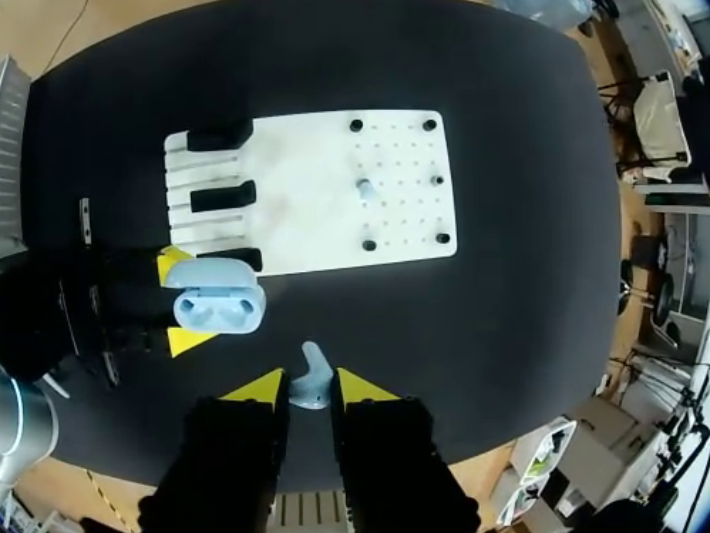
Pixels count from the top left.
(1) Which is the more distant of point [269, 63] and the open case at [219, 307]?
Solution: The more distant is point [269, 63].
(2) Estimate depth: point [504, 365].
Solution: About 0.360 m from the camera.
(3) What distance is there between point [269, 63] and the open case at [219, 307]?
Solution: I'd say 0.265 m.
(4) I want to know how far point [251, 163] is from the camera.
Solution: It's roughly 0.267 m from the lens.
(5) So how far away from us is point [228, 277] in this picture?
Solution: Roughly 0.131 m.
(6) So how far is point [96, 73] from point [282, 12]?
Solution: About 0.253 m apart.
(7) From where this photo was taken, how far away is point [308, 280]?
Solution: 0.299 m from the camera.
